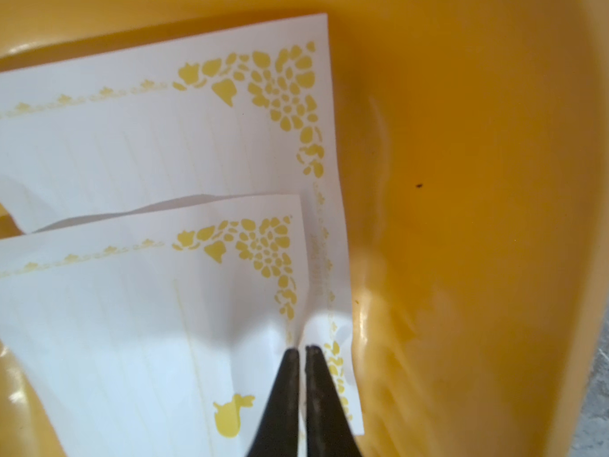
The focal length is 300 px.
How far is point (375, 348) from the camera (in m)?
0.108
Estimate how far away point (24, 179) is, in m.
0.082
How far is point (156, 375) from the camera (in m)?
0.105
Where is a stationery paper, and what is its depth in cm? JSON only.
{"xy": [149, 324], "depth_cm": 10.0}
